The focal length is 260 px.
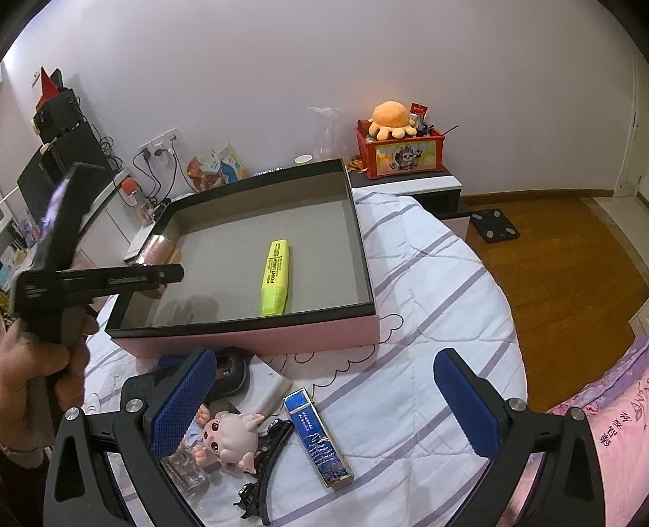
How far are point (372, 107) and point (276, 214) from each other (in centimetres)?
90.3

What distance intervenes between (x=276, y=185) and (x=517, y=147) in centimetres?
152.0

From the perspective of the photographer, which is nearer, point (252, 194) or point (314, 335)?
point (314, 335)

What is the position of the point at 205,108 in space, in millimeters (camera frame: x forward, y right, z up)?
(900, -513, 679)

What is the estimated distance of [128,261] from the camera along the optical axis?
0.953 m

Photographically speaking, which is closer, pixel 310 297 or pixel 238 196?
pixel 310 297

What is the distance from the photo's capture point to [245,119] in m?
0.967

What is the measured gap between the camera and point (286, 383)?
19.1 cm

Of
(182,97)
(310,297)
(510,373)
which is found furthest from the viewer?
(182,97)

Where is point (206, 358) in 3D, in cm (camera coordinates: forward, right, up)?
(9.8, -5.0, -4.0)

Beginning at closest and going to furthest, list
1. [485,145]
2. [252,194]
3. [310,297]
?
[310,297], [252,194], [485,145]

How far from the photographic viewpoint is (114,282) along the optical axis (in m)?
0.135

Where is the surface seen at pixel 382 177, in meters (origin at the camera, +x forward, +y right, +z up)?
(0.992, 0.233, 0.347)

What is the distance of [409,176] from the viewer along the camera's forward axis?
38.37 inches

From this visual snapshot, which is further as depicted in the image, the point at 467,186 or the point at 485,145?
the point at 467,186

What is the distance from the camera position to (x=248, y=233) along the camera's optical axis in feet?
1.137

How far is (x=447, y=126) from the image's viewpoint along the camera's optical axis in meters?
1.036

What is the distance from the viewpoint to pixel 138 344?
215mm

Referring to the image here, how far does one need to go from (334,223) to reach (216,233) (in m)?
0.179

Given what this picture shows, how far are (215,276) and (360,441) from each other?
0.246m

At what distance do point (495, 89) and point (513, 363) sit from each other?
1.374m

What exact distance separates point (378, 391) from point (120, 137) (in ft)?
4.822

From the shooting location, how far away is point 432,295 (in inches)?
9.11
